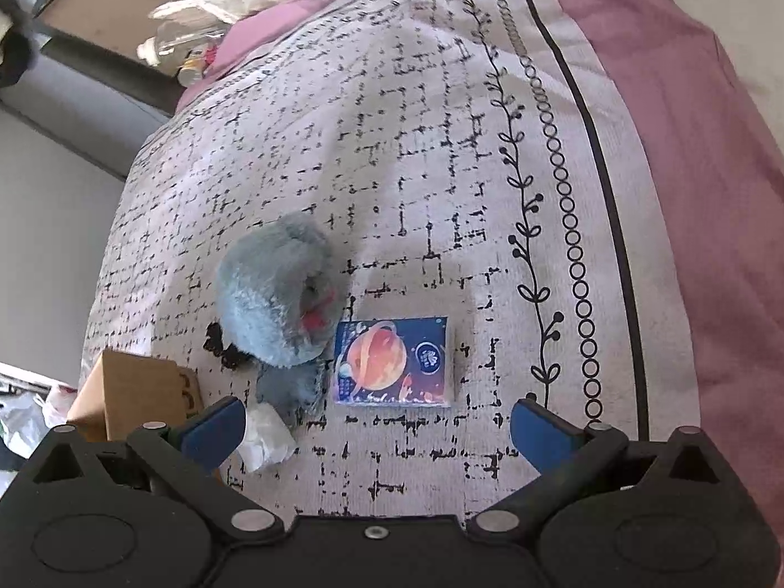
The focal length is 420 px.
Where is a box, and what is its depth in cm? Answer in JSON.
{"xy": [399, 361], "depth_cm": 23.3}
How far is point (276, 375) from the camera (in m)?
0.28
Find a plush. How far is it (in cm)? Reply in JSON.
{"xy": [279, 303], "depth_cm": 23.6}
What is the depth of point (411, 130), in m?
0.31
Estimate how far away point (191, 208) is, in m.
0.48
